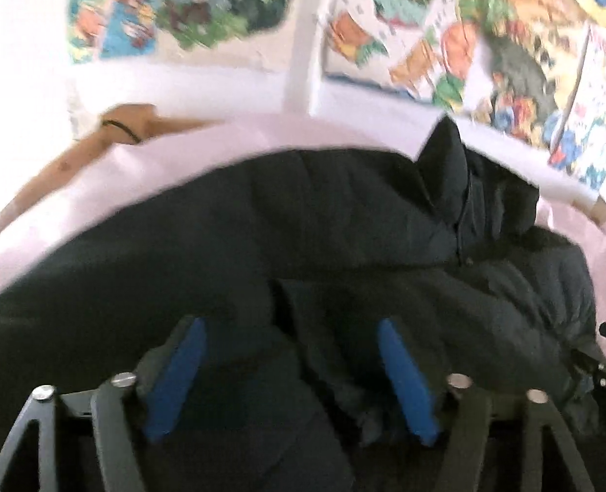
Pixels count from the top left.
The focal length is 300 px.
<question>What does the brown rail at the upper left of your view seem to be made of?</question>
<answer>Wood</answer>
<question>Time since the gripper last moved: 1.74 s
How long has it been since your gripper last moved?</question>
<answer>1.74 s</answer>
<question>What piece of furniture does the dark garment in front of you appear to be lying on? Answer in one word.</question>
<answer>Bed</answer>
<question>How far are the black puffer jacket @ (337, 253) and pixel (271, 141) from each other?</question>
<answer>~17.6 centimetres.</answer>
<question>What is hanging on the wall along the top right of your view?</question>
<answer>Colourful illustrated pictures</answer>
<question>Am I right that pixel (168, 18) is closer to the camera than the black puffer jacket @ (337, 253), or not? Return a boolean.</question>
<answer>False</answer>
